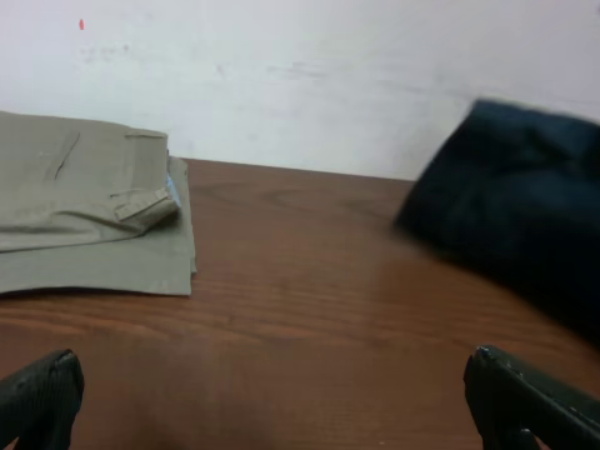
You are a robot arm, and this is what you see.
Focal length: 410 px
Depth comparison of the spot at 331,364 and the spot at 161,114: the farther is the spot at 161,114.
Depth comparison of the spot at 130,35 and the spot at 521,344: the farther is the spot at 130,35.
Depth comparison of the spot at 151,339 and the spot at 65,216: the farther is the spot at 65,216.
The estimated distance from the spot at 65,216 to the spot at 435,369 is 0.343m.
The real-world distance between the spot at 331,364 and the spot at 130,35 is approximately 0.464m.
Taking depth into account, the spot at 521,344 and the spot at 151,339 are 0.321m apart.
